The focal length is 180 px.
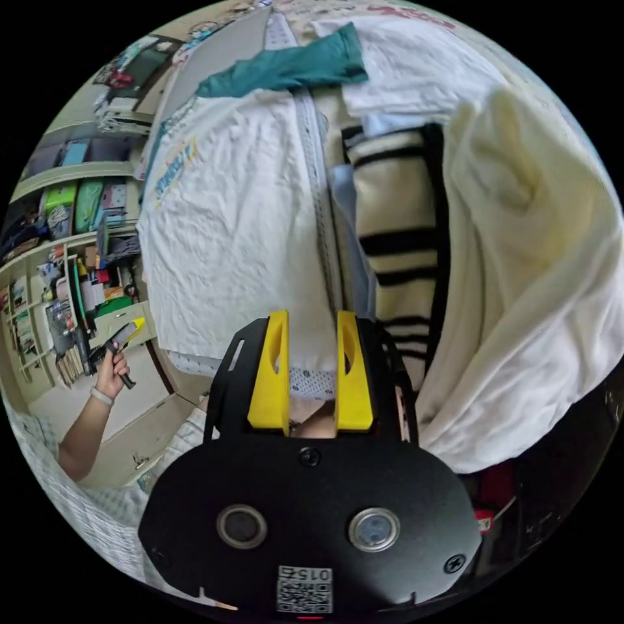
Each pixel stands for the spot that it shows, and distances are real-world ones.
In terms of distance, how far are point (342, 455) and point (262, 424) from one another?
3.1cm

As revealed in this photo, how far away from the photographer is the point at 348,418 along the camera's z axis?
0.197 feet

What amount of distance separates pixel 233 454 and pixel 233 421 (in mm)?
16

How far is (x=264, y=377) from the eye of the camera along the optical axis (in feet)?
0.243

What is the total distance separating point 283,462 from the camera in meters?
0.042

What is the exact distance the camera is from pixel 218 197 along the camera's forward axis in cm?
16.6

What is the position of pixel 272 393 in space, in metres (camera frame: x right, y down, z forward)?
(-0.017, 0.031, 0.069)

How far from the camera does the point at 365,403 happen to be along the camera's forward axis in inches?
2.53

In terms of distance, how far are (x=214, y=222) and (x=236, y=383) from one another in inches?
7.57

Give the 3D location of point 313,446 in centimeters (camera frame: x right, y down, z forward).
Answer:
(0.0, 3.9, 4.7)

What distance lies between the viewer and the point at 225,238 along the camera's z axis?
0.180 metres

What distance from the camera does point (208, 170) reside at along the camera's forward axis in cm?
15.4

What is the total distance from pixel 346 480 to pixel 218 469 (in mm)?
37

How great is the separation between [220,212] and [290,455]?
0.225 meters

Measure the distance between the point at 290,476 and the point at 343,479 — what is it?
1.5 centimetres

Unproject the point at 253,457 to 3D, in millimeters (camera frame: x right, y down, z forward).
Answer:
(-18, 42, 43)

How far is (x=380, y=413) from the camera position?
0.061 metres

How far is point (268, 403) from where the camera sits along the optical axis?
6.5cm
